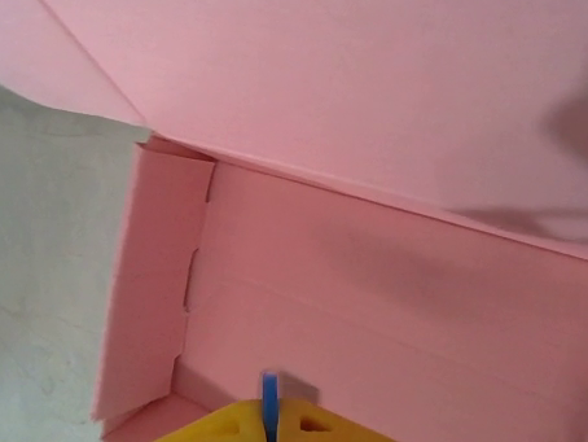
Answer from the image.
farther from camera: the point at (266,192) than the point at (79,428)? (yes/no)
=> no
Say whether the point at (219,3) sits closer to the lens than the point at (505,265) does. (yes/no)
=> yes
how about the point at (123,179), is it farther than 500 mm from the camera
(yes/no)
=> no
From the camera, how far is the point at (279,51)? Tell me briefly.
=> Close to 94 mm.
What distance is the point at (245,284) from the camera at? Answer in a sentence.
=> That's 196 mm.
